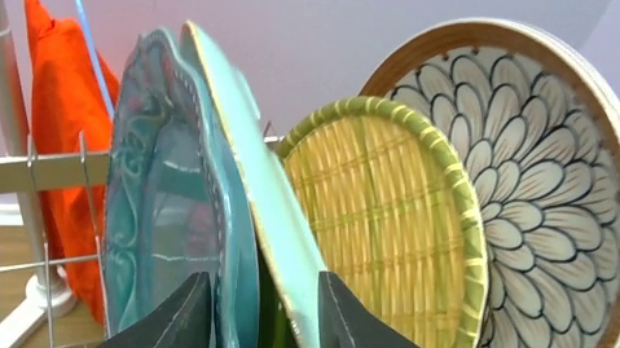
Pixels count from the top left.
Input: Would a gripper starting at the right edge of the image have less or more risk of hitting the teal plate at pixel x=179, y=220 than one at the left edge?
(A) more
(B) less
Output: B
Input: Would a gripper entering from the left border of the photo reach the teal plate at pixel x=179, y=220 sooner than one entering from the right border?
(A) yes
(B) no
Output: A
